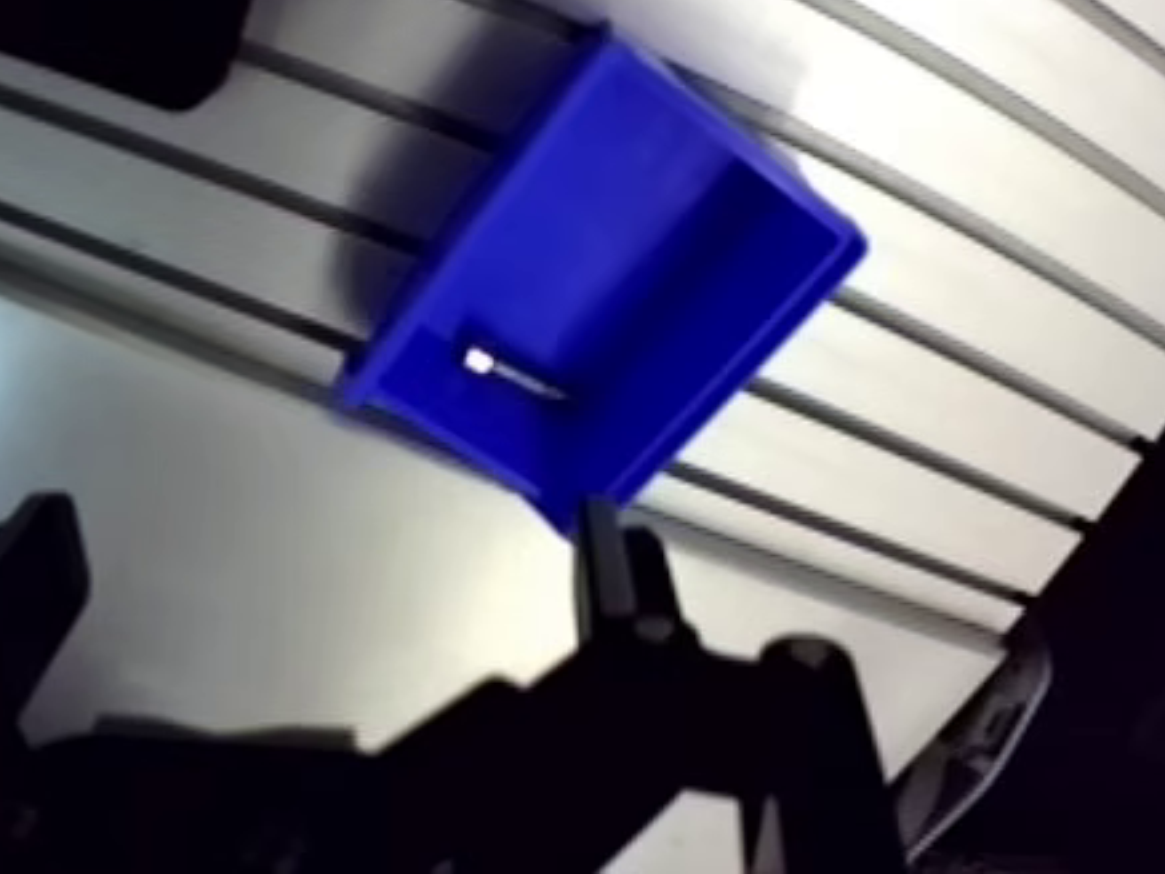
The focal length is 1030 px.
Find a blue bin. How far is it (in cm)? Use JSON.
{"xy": [641, 251], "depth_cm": 38.0}
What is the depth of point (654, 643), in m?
0.120
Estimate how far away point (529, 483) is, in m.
0.395
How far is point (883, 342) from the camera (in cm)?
39.0
